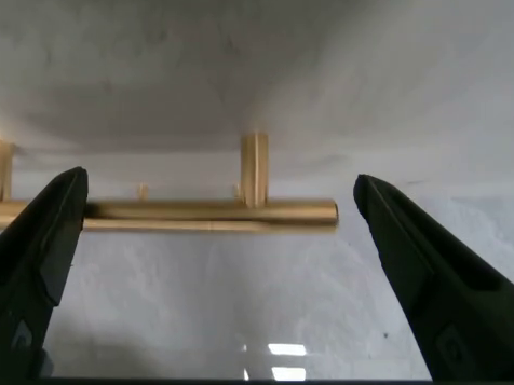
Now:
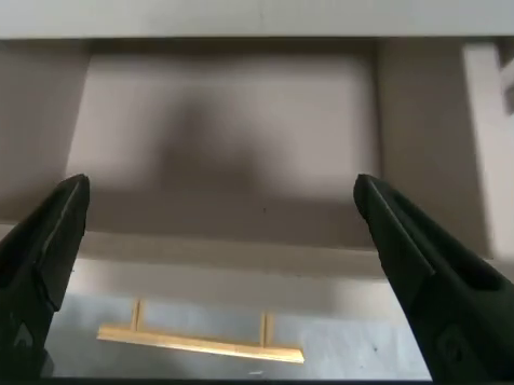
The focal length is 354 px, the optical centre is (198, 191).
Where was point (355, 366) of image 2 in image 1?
[361, 352]
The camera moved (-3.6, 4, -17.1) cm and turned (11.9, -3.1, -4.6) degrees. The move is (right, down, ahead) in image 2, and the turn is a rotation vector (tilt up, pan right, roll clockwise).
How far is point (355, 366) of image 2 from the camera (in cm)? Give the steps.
Match in image 1: (361, 352)
Lens distortion: small
Without the rotation = (361, 352) rotated by (-11.9, 3.1, 4.6) degrees = (390, 475)
Shift in y = 475 - 366 = 109 px
Pixels from centre = 475 - 191 = 284 px
Depth = (focal length · move down - pixels from centre · move ahead) / shift = (354 · 4 - 284 · (-17.1)) / 109 = (1416 - (-4856.4)) / 109 = 6272.4 / 109 = 57.5 cm
